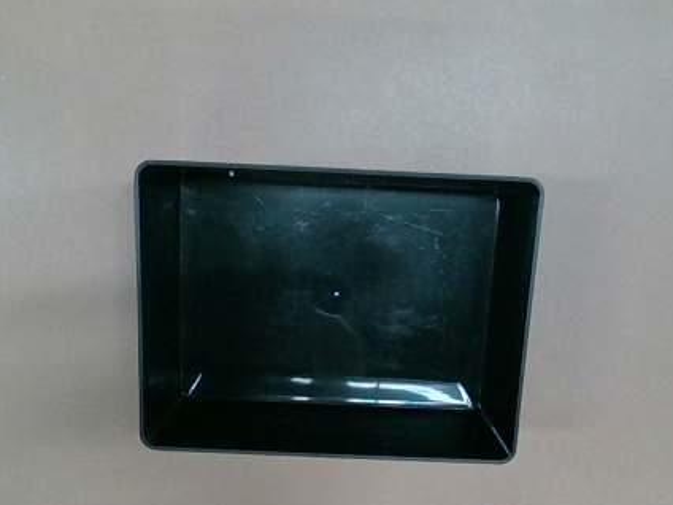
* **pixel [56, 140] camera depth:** 22.9 inches
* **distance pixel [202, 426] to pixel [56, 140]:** 11.7 inches
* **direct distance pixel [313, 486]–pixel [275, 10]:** 18.1 inches
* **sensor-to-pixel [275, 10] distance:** 22.2 inches
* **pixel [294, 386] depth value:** 23.9 inches
